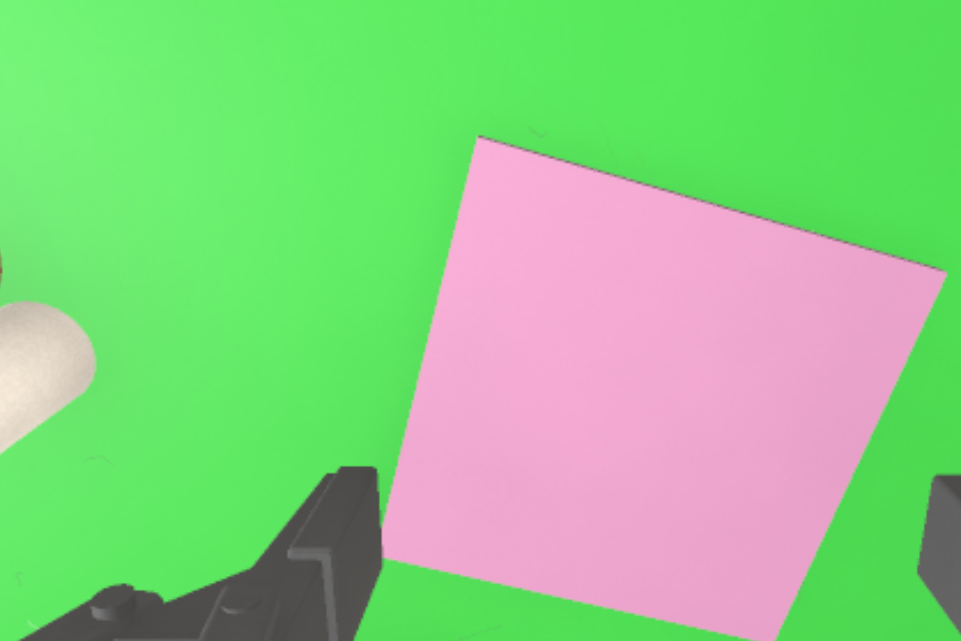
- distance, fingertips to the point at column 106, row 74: 12 centimeters
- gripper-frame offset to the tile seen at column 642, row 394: 0 centimeters left, 1 centimeter up, 2 centimeters forward
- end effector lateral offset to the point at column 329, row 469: 6 centimeters left
